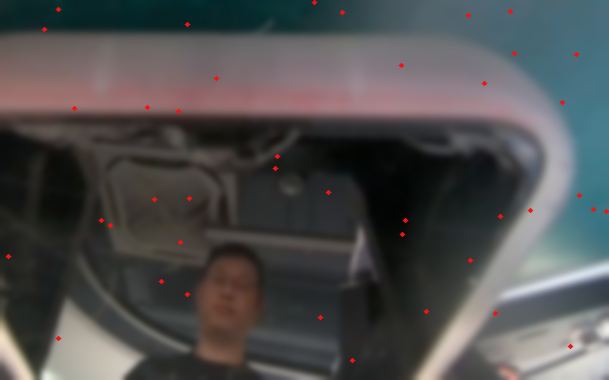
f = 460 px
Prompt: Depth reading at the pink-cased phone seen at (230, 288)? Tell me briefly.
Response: About 95 mm.

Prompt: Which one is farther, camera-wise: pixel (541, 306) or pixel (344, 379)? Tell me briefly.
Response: Pixel (541, 306) is further away.

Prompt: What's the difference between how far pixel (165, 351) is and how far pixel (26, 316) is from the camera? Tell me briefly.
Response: About 35 mm.

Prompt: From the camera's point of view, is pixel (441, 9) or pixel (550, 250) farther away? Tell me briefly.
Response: Pixel (550, 250) is farther.

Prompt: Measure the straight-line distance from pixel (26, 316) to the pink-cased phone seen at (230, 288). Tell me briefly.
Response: roughly 38 mm

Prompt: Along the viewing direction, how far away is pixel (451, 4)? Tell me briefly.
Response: Somewhere near 75 mm.

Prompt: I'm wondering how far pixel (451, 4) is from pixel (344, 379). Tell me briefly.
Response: Around 69 mm, point to point.

